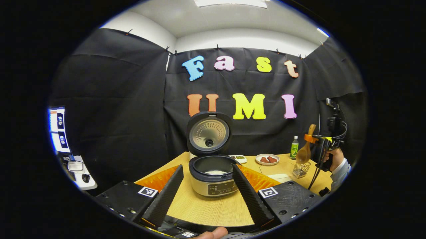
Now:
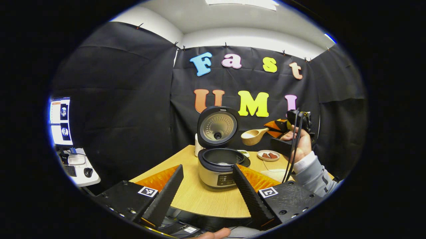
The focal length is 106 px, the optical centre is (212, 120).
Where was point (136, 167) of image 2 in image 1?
[133, 174]
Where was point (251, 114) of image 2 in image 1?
[248, 117]
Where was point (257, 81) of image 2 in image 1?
[252, 82]
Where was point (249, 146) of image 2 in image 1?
[246, 151]
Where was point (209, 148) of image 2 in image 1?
[201, 156]
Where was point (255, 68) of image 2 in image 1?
[249, 69]
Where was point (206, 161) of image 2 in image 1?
[196, 171]
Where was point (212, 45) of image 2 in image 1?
[204, 48]
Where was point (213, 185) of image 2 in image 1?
[204, 194]
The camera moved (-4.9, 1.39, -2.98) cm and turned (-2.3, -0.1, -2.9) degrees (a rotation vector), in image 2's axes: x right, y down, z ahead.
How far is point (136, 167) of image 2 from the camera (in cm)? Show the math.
Match in image 1: (133, 174)
Lens distortion: too large to triangulate
Depth by eye ≈ 72.4 cm
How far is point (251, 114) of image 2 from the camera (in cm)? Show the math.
Match in image 1: (248, 117)
Lens distortion: small
Without the rotation = (248, 117) rotated by (2.3, 0.1, 2.9) degrees = (248, 115)
Parallax in x = 248 − 251 = -3 px, too small to triangulate
Depth by eye ≈ 101.3 cm
